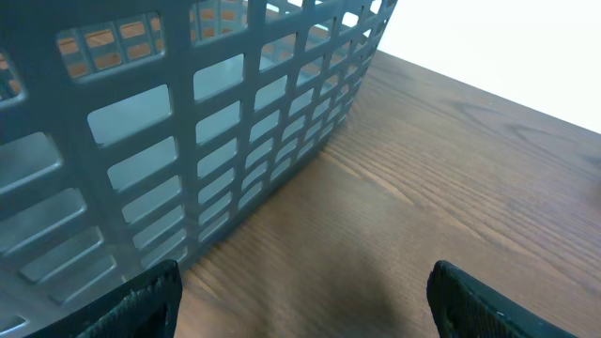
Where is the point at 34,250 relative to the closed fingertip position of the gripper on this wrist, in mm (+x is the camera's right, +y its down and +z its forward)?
(-87, -7, 3)

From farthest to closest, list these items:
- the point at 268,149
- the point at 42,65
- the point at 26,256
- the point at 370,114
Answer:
the point at 370,114 > the point at 268,149 > the point at 26,256 > the point at 42,65

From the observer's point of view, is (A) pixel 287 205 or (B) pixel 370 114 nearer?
(A) pixel 287 205

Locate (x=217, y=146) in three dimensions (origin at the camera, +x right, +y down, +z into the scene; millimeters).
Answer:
(-40, -11, 145)

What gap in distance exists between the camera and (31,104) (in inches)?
2.84

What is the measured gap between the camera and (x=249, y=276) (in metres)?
0.23

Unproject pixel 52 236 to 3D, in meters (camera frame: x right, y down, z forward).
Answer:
(-0.084, 0.022, 0.101)

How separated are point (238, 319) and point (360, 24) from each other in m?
0.22

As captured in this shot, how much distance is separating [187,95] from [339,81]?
0.486 feet

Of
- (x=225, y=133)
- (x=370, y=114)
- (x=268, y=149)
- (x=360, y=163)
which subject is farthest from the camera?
(x=370, y=114)

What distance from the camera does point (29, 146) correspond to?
0.867ft

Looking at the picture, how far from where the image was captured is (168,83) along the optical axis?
0.328 feet

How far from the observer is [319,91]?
0.691ft

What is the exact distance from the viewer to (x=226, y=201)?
0.667 feet

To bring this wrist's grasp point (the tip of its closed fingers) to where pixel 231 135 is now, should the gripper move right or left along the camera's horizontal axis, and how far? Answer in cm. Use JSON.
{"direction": "left", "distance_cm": 3.4}

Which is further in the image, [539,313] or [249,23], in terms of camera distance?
[539,313]

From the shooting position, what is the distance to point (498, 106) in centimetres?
49.7

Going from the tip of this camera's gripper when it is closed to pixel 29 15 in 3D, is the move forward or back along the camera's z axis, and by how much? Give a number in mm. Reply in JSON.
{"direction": "back", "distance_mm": 33}

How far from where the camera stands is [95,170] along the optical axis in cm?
9.8

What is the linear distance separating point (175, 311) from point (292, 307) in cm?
14.2

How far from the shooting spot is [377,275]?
0.25m

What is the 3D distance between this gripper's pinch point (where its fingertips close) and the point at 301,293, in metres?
0.15

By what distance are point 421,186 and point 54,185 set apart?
0.32 meters

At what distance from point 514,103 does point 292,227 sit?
467 mm

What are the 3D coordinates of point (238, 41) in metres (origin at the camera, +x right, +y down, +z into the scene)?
(-0.025, -0.048, 0.115)

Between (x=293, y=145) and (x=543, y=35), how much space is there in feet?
1.54

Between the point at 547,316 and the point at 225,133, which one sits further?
the point at 547,316
